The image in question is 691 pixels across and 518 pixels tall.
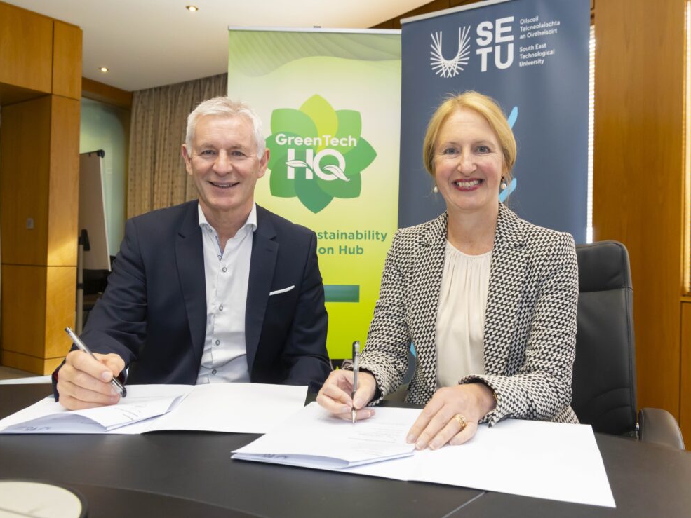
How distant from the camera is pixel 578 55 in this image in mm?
2884

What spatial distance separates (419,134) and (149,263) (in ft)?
6.56

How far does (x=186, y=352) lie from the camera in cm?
173

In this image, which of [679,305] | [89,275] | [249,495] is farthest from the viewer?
[89,275]

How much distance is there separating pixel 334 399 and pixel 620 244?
0.99 meters

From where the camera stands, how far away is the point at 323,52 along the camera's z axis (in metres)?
3.50

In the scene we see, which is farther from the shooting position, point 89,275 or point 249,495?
point 89,275

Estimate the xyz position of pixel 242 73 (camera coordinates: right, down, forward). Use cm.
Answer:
(-63, -113, 351)

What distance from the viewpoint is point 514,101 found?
3019 millimetres

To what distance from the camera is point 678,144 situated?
3228mm

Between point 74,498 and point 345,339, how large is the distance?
2.94m

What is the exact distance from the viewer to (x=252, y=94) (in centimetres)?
352

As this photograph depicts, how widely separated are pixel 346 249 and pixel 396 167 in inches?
22.7

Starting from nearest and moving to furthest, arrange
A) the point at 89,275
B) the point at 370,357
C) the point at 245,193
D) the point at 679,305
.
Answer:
the point at 370,357 → the point at 245,193 → the point at 679,305 → the point at 89,275

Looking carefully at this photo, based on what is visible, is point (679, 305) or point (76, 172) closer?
point (679, 305)

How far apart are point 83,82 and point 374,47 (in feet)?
18.2

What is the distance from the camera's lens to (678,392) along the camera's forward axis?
3230 mm

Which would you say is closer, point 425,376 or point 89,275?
point 425,376

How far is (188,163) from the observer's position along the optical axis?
193 centimetres

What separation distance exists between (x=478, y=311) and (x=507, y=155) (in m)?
0.45

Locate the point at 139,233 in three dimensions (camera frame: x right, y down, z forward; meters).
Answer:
(-0.65, -0.08, 1.80)

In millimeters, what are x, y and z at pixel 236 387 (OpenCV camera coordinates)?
(-240, 282, 1267)

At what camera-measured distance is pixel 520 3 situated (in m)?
2.99
